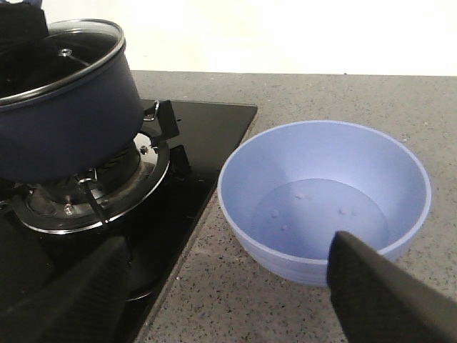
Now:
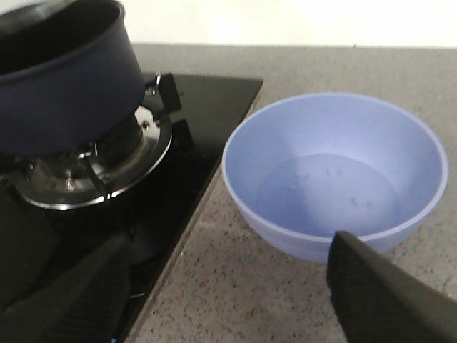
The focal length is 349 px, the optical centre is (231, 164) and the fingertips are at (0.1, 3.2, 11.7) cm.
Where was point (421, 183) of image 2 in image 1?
[407, 206]
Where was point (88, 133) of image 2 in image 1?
[89, 159]
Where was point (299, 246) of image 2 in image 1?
[293, 269]
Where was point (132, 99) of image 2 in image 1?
[131, 126]
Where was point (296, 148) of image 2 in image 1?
[290, 173]
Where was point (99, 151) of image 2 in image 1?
[98, 177]
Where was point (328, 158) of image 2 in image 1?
[320, 182]
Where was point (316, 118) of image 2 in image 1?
[308, 144]
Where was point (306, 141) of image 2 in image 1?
[299, 167]
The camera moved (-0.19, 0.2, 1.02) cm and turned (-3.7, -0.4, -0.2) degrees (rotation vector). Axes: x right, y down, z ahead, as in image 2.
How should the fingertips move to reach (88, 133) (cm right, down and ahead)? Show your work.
In image 1: (89, 159)
Lens distortion: small
Without the rotation = (89, 159) rotated by (3.7, 0.4, 0.2) degrees = (91, 136)
Shift in x = 91 − 88 = 3 px, too small to triangulate
Depth by eye ≈ 30.1 cm
Right of the camera ≈ -12.2 cm
Down from the camera ≈ -2.6 cm
From the fingertips = (right, down, depth) − fingertips = (-12.2, -2.6, 30.1) − (0.1, 3.2, 11.7) = (-12.3, -5.8, 18.4) cm
If I closed now, would that point be between the fingertips? no
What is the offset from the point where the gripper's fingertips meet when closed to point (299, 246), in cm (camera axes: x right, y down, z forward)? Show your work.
In image 1: (293, 269)
Lens distortion: small
Without the rotation = (293, 269) rotated by (3.7, 0.4, 0.2) degrees = (294, 245)
Shift in x = 294 − 299 = -5 px, too small to triangulate
Depth by eye ≈ 21.2 cm
Right of the camera = (x − centre x) × depth ÷ focal length = (299 − 231) × 21.2 ÷ 349 = 4.1 cm
Down from the camera = (y − centre y) × depth ÷ focal length = (246 − 164) × 21.2 ÷ 349 = 5.0 cm
From the fingertips = (right, down, depth) − fingertips = (4.1, 5.0, 21.2) − (0.1, 3.2, 11.7) = (4.0, 1.8, 9.5) cm
If I closed now, would that point be between the fingertips? no
